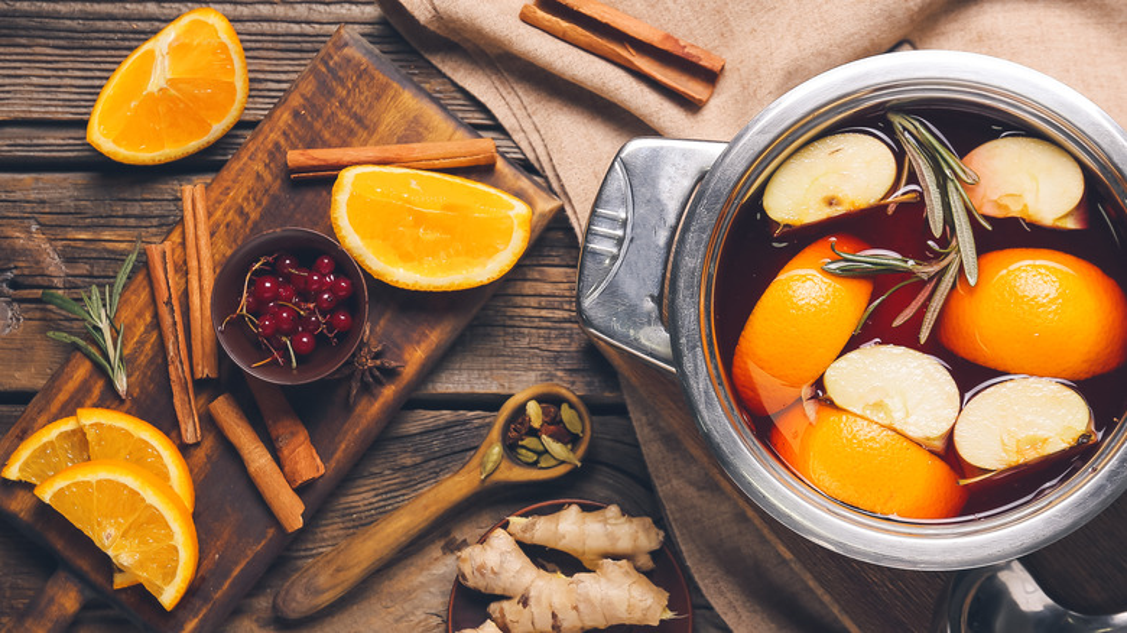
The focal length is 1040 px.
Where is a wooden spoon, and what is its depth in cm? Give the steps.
Location: (422, 510)
Opposite edges: (278, 612), (581, 401)
Apparent size = sqrt((581 - 278)^2 + (612 - 401)^2) = 369 px
Real size: about 15.5 cm
Depth = focal length * real size / apparent size = 1040 * 15.5 / 369 = 43.7 cm
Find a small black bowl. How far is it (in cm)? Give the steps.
Location: (249, 341)
Opposite edges: (272, 382), (298, 229)
Apparent size = sqrt((298 - 272)^2 + (382 - 229)^2) = 155 px
Real size: about 6.2 cm
Depth = focal length * real size / apparent size = 1040 * 6.2 / 155 = 41.6 cm
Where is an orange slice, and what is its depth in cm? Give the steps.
Location: (428, 227)
Opposite edges: (331, 210), (526, 244)
Apparent size = sqrt((526 - 331)^2 + (244 - 210)^2) = 198 px
Real size: about 8.0 cm
Depth = focal length * real size / apparent size = 1040 * 8.0 / 198 = 42.0 cm
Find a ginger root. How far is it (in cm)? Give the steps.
Location: (591, 535)
Opposite edges: (509, 525), (661, 542)
Apparent size = sqrt((661 - 509)^2 + (542 - 525)^2) = 153 px
Real size: about 6.2 cm
Depth = focal length * real size / apparent size = 1040 * 6.2 / 153 = 42.1 cm
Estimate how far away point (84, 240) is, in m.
0.46
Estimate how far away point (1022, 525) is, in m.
0.31
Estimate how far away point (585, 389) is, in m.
0.45
